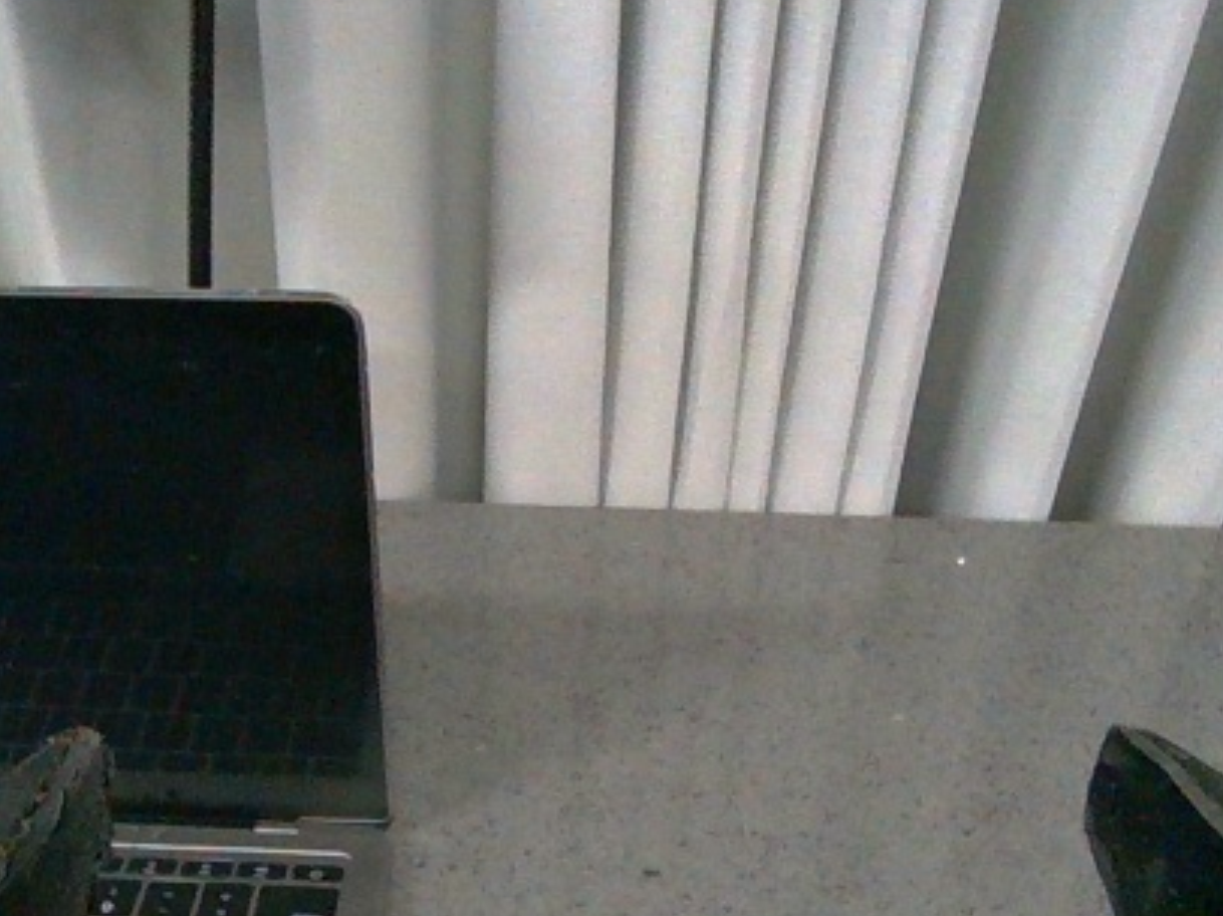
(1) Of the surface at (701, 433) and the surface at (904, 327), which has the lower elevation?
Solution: surface at (701, 433)
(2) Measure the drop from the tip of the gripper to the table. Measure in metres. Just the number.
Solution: 0.257
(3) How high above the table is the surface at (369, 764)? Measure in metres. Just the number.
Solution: 0.038
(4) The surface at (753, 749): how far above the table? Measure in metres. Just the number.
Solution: 0.000
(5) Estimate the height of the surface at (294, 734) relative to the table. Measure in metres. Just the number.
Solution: 0.052
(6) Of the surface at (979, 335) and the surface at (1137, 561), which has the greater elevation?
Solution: surface at (979, 335)
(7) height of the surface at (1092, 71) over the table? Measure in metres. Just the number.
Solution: 0.225
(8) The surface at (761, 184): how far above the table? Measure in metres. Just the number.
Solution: 0.175
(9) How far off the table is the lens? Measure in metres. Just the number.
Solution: 0.328
